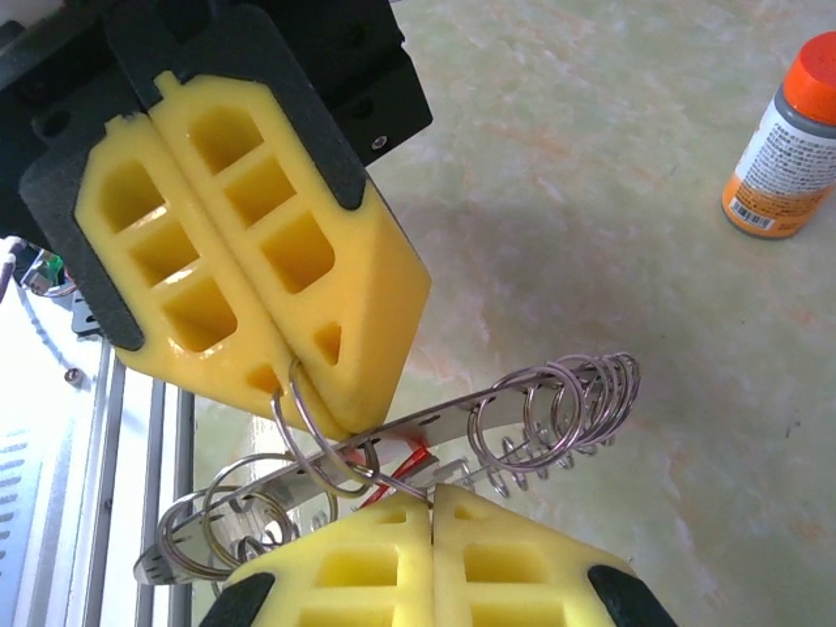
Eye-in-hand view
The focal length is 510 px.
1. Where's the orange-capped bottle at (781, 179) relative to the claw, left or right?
right
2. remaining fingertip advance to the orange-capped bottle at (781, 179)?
22.2 cm
